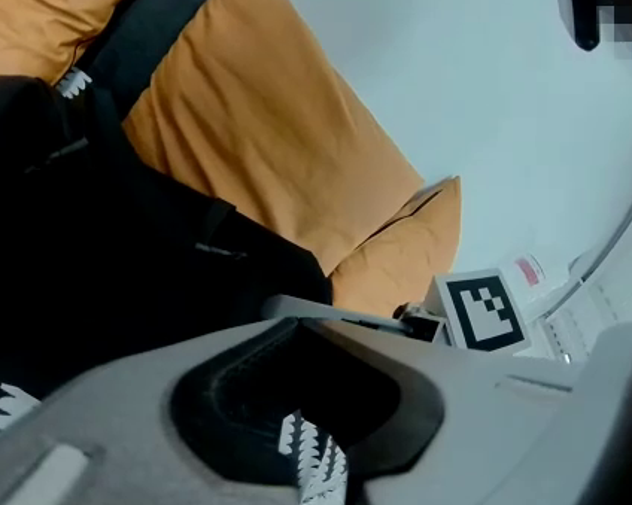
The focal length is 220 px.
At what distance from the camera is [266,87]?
0.699 feet

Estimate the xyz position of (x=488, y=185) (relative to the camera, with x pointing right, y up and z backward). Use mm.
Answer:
(623, 215, -682)

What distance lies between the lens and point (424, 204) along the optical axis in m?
0.617

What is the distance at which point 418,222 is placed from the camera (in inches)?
23.84

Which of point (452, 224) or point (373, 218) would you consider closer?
point (373, 218)

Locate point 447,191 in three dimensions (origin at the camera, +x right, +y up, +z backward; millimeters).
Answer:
(405, 173, -620)

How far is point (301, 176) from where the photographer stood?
299mm

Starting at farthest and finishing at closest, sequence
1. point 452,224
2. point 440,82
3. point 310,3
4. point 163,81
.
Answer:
point 452,224
point 440,82
point 310,3
point 163,81

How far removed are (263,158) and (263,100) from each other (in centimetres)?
7.3

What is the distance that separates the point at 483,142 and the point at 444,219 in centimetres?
26.4

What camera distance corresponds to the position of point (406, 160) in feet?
1.404

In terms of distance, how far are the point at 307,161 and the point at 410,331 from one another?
0.780ft

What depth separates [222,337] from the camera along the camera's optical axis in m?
0.090

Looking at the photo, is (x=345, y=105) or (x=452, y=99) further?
(x=452, y=99)

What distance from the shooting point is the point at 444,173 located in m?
0.615

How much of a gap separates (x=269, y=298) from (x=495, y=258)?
1467mm

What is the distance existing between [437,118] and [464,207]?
0.418 m

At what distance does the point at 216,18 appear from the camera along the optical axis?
0.505 ft

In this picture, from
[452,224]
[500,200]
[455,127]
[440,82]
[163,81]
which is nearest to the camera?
[163,81]

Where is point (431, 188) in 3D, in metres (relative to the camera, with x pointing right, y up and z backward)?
(0.366, 0.190, -0.648)

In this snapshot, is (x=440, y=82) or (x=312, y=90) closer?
(x=312, y=90)

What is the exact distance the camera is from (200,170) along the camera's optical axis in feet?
0.798

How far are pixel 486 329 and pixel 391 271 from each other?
49.9 centimetres
